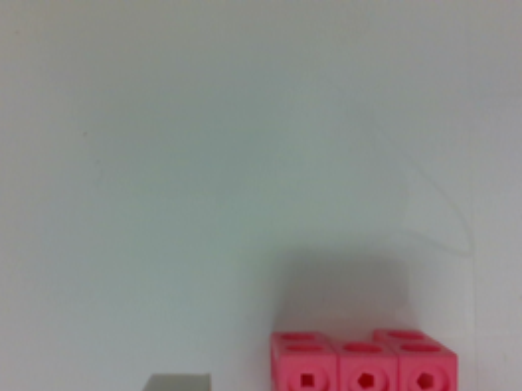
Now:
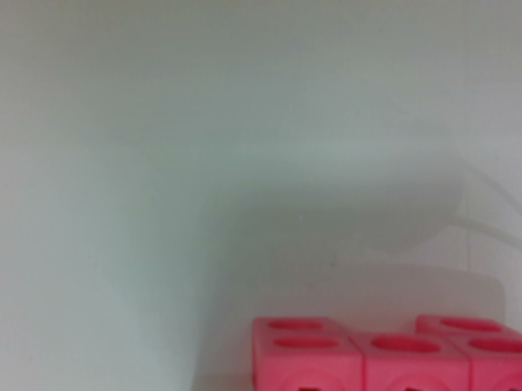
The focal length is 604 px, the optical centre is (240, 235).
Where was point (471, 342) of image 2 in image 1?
[402, 346]
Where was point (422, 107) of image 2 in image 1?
[375, 198]
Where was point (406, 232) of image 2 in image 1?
[367, 276]
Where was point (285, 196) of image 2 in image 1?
[290, 255]
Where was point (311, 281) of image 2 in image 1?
[307, 308]
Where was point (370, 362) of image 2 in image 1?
[342, 358]
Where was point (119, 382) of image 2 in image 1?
[187, 373]
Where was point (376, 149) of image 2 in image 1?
[347, 224]
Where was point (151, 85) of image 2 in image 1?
[206, 187]
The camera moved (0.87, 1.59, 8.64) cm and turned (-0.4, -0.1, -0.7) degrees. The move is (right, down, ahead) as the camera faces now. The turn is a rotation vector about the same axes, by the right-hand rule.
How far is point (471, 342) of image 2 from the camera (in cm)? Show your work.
In image 1: (402, 346)
Lens distortion: small
With the camera's turn undone = (402, 346) rotated by (0.4, 0.1, 0.7) degrees = (402, 344)
Shift in x = 402 - 471 = -69 px
Pixels from centre = 402 - 240 = 162 px
Depth = (focal length × move right - pixels from centre × move ahead) / shift = (604 × 0.87 - 162 × 8.64) / (-69) = (525.48 - 1399.68) / (-69) = -874.2 / (-69) = 12.7 cm
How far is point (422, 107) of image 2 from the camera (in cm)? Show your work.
In image 1: (375, 198)
Lens distortion: small
With the camera's turn undone = (375, 198) rotated by (0.4, 0.1, 0.7) degrees = (377, 195)
Shift in y = 195 - 107 = 88 px
Pixels from centre = 195 - 235 = -40 px
Depth = (focal length × move down - pixels from centre × move ahead) / shift = (604 × 1.59 - (-40) × 8.64) / 88 = (960.36 - (-345.6)) / 88 = 1305.96 / 88 = 14.8 cm
